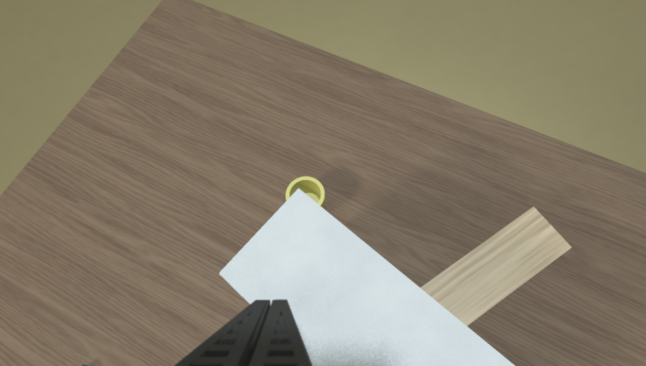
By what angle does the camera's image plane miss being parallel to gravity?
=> 68°
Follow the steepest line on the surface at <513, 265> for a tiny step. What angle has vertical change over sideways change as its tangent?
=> 0°
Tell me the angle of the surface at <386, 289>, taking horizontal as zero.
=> 0°
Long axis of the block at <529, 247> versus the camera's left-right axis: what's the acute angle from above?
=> 33°
